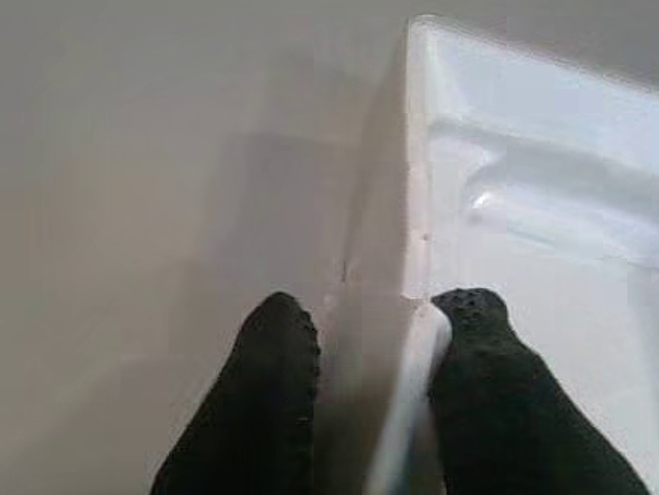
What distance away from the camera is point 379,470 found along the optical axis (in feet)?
0.240

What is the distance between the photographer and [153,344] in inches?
4.67

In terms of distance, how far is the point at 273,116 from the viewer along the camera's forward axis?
17.6 cm

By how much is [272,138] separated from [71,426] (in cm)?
9.4

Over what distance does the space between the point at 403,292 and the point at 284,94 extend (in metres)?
0.110

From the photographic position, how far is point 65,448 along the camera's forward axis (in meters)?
0.101

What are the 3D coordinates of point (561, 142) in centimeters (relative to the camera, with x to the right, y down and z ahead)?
(6.0, -2.7, 16.1)

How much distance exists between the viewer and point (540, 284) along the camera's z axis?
15.2 cm

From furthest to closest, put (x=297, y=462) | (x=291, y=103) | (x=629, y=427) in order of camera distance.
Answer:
(x=291, y=103) → (x=629, y=427) → (x=297, y=462)

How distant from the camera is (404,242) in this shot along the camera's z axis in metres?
0.103

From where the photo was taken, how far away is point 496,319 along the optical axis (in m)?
0.087

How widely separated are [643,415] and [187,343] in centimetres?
10.3

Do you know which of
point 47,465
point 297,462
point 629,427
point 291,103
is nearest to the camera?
point 297,462

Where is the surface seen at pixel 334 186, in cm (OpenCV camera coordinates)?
(0.1, -1.6, 16.0)

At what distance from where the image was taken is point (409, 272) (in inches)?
3.69

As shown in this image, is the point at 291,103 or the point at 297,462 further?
the point at 291,103

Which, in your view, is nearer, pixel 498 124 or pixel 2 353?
pixel 2 353

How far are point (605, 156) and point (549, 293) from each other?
0.042 metres

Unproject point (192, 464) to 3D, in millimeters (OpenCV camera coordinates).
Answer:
(-14, 23, 63)

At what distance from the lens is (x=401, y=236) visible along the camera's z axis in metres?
0.108

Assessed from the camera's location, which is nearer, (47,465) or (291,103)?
(47,465)

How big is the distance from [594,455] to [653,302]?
11.5 cm

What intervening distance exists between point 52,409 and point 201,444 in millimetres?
54
